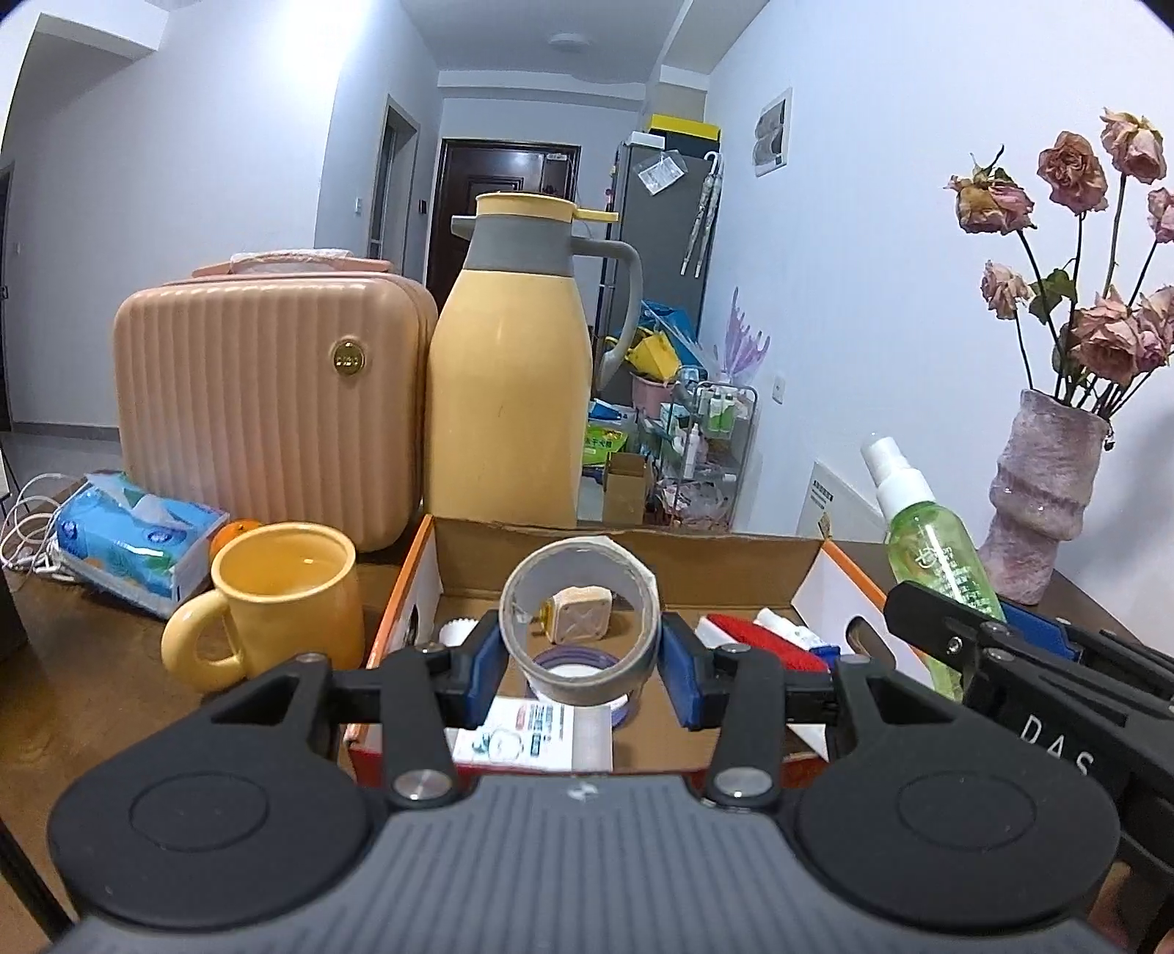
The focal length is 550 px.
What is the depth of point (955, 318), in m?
0.90
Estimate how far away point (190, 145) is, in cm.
186.2
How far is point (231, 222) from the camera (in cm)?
206.5
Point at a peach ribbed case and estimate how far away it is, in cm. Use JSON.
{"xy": [238, 415], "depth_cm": 38.0}
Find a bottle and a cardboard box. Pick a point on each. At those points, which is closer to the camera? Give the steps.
Bottle: at (931, 551), depth ~ 15.7 cm
Cardboard box: at (625, 478), depth ~ 215.6 cm
Comparison: 15.7 < 215.6
Closer: bottle
